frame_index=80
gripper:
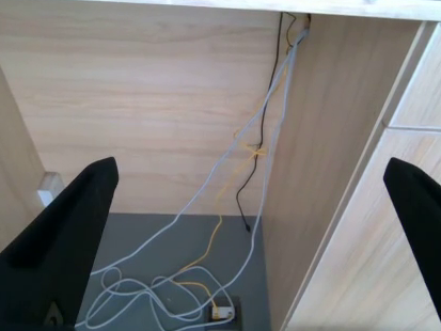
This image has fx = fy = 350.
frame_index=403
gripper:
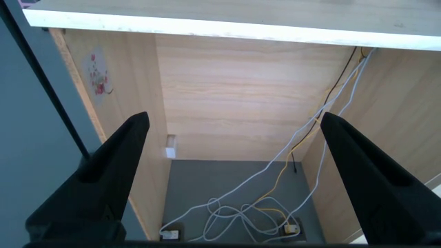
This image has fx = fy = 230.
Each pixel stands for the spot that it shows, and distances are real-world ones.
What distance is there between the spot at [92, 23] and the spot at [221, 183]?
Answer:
90.8 centimeters
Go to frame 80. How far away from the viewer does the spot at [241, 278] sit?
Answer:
104.3 centimeters
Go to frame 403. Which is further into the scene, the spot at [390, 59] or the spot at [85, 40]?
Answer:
the spot at [390, 59]
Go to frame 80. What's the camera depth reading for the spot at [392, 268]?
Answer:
60.0 centimeters
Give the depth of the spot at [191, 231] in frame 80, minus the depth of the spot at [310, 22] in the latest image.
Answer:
89.0 centimeters
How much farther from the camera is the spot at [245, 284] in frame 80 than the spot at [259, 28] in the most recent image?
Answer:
78.8 centimeters
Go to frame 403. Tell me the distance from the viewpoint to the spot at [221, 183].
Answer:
107.1 centimeters
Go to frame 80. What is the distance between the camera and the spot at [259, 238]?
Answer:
112.6 centimeters
